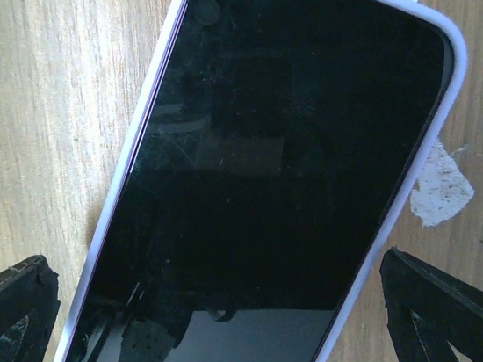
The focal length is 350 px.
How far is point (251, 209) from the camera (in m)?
0.10
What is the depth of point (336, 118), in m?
0.10
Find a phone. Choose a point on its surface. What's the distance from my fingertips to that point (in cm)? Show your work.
Where the fingertips would meet: pixel (219, 273), depth: about 9.6 cm
Phone: pixel (300, 88), depth: about 9.4 cm
Forward = object depth - fingertip depth = 9.4 - 9.6 = -0.2 cm
Right of the fingertips: about 2.2 cm
Down from the fingertips: about -5.1 cm
Total distance = sqrt(forward^2 + right^2 + down^2) = sqrt((-0.2)^2 + 2.2^2 + (-5.1)^2) = 5.6 cm
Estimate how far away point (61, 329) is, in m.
0.12
